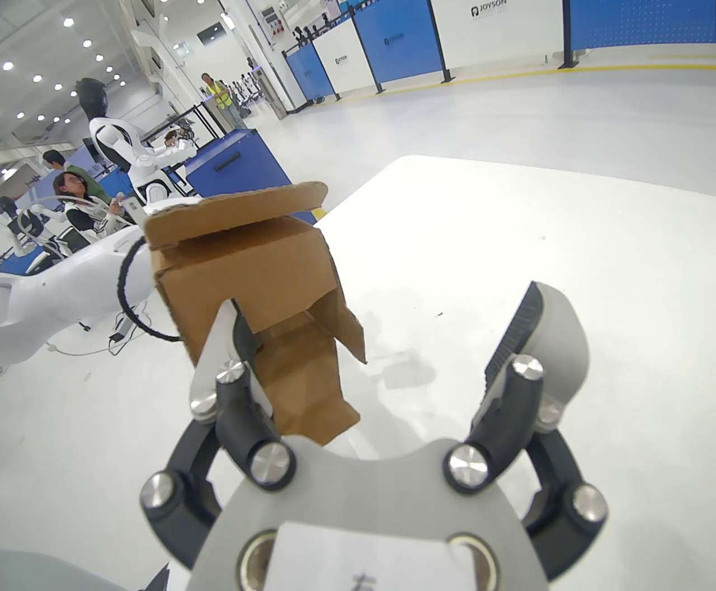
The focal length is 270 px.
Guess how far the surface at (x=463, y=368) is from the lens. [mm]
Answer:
Measured from the camera, the surface at (x=463, y=368) is 334 mm away.
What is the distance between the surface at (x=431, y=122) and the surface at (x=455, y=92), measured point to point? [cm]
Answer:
A string stretched from the surface at (x=431, y=122) to the surface at (x=455, y=92) would measure 79.0 cm.
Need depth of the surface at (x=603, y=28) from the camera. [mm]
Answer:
The camera sees the surface at (x=603, y=28) at a depth of 2078 mm.
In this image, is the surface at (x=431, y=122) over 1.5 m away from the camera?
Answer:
yes
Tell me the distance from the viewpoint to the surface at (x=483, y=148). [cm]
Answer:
The surface at (x=483, y=148) appears at a camera distance of 200.3 cm.
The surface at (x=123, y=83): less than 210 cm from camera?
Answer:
no
